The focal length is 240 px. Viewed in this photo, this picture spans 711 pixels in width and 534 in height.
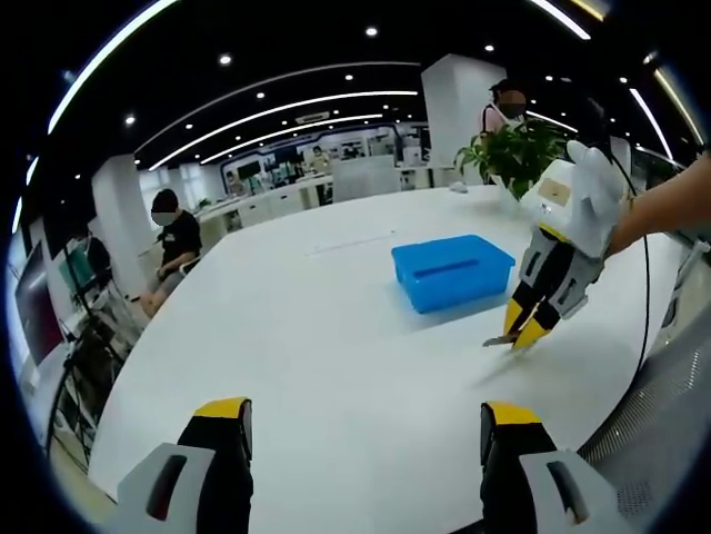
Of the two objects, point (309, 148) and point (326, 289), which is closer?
point (326, 289)

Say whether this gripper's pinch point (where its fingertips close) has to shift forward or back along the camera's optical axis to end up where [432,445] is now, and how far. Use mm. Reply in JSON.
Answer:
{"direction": "forward", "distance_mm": 52}

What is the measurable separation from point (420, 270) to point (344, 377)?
233 mm

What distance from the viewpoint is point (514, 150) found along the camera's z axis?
0.48 metres

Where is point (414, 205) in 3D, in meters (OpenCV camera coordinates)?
(0.184, -0.311, 0.837)

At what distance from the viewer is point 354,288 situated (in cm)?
40.4

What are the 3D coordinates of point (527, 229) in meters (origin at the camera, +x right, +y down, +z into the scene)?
(0.453, -0.162, 0.533)

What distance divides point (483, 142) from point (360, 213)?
515 millimetres

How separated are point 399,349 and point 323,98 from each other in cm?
466.0

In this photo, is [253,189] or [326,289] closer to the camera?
[326,289]

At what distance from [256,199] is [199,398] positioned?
2.60 meters

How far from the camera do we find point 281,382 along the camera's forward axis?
25.3 centimetres

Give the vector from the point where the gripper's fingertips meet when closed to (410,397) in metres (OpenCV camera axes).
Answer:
(0.041, 0.053, 0.100)

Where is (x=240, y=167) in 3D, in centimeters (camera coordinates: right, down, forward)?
(-272.7, -259.5, 404.8)

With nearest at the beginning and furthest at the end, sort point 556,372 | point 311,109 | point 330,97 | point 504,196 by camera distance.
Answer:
point 556,372
point 504,196
point 330,97
point 311,109

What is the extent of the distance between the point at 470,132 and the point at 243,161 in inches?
179.05

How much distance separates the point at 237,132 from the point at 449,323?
5710 millimetres

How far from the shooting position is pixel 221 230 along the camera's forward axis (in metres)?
2.96

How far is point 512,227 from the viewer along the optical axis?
0.55 m

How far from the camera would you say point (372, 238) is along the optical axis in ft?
1.95

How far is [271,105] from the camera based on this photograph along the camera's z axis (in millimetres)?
3030

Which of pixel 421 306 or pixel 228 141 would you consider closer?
pixel 421 306

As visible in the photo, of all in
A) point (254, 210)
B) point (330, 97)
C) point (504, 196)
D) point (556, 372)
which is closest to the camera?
point (556, 372)

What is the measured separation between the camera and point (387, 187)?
1507 millimetres

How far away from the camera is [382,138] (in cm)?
425.9

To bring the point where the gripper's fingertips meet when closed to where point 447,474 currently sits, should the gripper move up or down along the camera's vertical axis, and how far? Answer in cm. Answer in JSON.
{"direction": "down", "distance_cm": 9.7}

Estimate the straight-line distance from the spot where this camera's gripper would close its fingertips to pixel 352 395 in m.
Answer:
0.13
